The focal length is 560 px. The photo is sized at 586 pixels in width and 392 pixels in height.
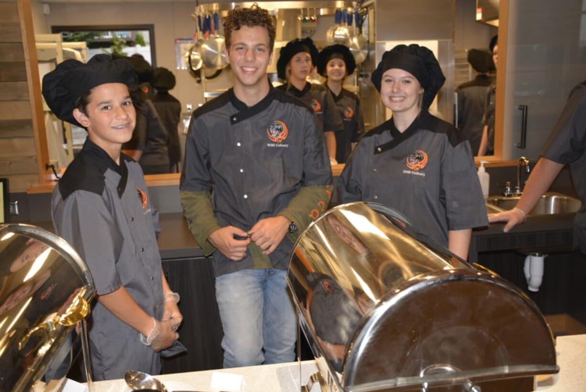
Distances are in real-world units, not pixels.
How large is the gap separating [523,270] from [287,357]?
167cm

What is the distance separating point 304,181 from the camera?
1873mm

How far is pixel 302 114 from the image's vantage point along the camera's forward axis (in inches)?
72.9

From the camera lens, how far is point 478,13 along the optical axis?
3.84m

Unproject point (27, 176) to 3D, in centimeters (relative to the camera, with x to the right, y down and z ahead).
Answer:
(-127, -9, 266)

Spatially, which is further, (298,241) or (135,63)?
(135,63)

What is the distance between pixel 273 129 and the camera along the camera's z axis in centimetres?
182

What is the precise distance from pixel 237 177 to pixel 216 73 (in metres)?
3.02

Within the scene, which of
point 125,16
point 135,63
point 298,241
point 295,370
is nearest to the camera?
point 298,241

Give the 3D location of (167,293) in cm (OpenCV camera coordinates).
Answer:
(-37, 29, 164)

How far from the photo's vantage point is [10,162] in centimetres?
264

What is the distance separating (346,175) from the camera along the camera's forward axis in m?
1.85

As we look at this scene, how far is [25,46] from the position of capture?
8.48 feet

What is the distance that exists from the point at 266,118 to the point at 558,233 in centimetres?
134

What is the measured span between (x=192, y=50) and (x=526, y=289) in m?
2.90

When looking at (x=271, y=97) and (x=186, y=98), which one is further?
(x=186, y=98)

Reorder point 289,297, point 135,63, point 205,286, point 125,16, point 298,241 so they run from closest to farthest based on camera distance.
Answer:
1. point 298,241
2. point 289,297
3. point 205,286
4. point 135,63
5. point 125,16

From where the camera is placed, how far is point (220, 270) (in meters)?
1.81

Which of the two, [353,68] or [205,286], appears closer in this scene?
[205,286]

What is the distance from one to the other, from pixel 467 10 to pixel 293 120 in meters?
5.48

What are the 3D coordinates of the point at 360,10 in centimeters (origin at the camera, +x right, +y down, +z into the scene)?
(57, -157, 472)

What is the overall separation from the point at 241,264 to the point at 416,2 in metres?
3.35

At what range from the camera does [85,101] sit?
1438 millimetres
